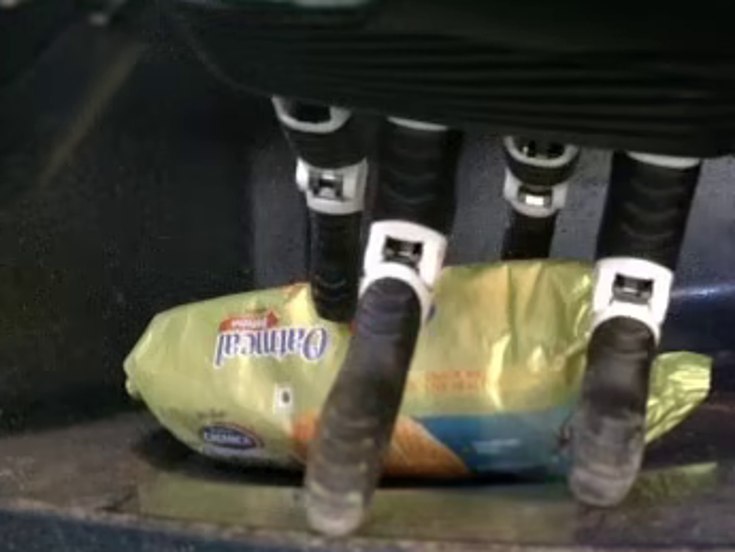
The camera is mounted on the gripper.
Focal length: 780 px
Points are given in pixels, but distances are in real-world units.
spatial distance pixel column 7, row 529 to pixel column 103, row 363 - 14.3cm
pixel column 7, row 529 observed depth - 12.9cm
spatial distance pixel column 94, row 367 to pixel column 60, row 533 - 15.2cm
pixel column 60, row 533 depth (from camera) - 12.0cm
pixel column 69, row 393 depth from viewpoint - 25.3cm
